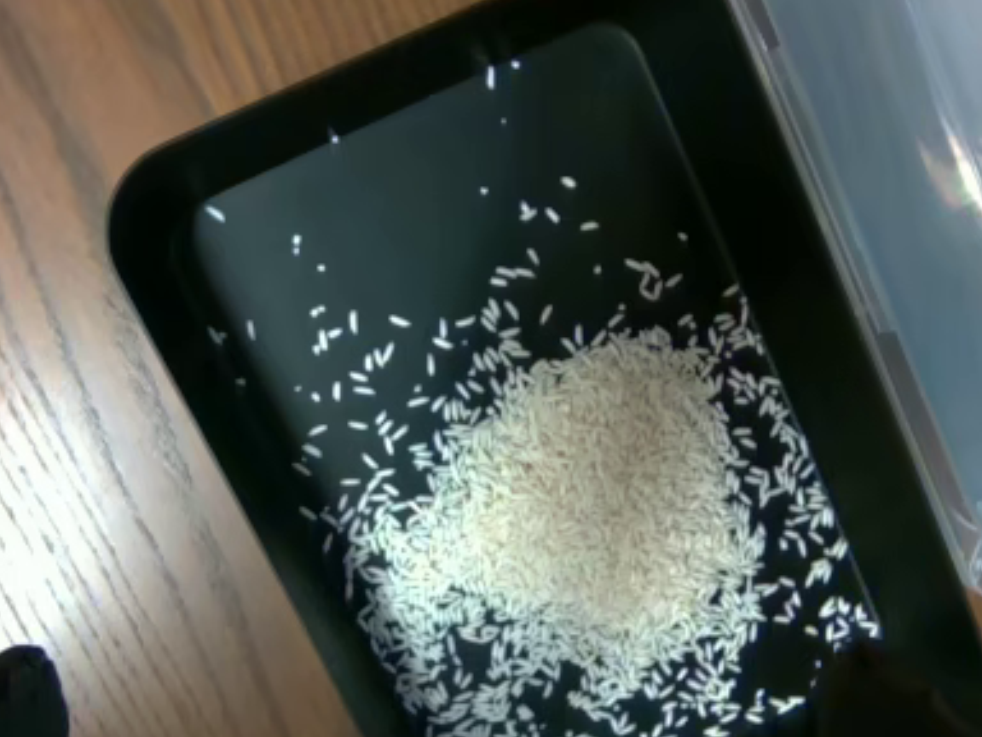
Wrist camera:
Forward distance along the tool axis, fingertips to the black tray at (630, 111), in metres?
About 0.211 m along the axis.
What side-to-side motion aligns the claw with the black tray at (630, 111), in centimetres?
Roughly 6.3 cm right.
